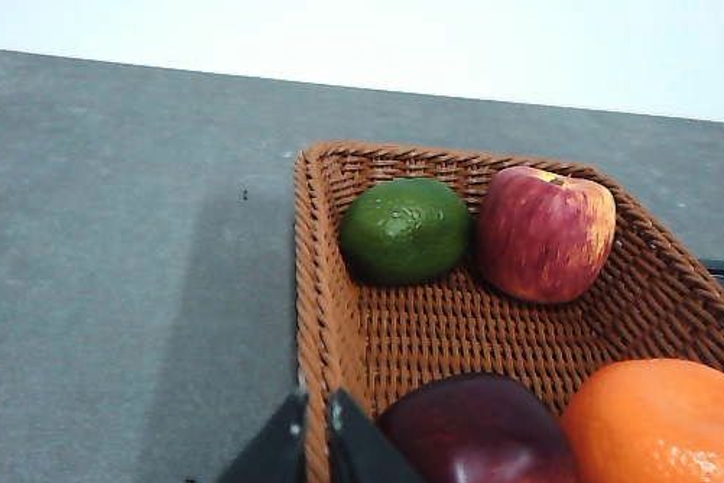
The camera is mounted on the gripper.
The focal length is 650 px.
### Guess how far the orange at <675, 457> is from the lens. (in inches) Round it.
8 in

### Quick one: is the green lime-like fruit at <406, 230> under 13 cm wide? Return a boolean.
true

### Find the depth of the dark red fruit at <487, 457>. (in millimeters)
194 mm

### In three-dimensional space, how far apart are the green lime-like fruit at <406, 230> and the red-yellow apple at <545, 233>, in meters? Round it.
0.07 m

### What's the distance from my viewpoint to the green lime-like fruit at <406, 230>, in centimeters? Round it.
34 cm

